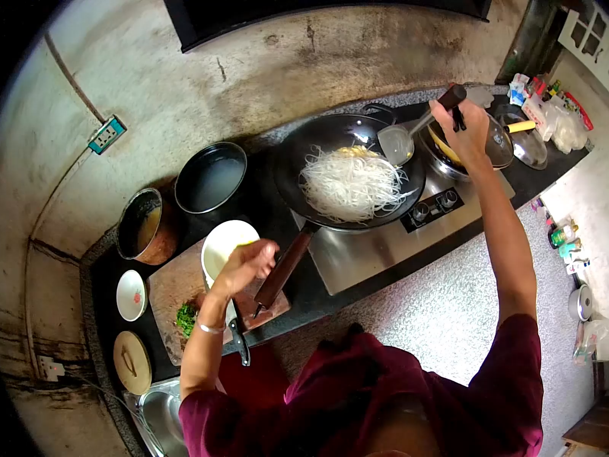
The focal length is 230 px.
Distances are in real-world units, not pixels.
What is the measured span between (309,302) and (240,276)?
0.933ft

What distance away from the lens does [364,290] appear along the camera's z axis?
1.875 ft

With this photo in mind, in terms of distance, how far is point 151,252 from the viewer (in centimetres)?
58.9

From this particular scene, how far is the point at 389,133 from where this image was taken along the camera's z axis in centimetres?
54.4

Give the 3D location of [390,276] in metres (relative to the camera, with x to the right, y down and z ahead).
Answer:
(0.218, 0.123, 0.560)

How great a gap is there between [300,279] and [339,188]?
9.75 inches

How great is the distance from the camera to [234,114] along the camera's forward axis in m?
0.626

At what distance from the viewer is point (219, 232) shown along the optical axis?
595 millimetres

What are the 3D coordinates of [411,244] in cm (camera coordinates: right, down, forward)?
(42.7, 5.9, 86.4)

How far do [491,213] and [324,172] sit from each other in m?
0.419

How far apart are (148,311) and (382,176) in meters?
0.887

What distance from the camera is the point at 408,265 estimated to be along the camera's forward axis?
555 mm

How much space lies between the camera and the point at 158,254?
2.049 feet

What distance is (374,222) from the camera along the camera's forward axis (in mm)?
503

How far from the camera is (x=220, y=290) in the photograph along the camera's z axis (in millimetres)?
342

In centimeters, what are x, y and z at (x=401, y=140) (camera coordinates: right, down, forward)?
(24.0, -23.0, 52.7)
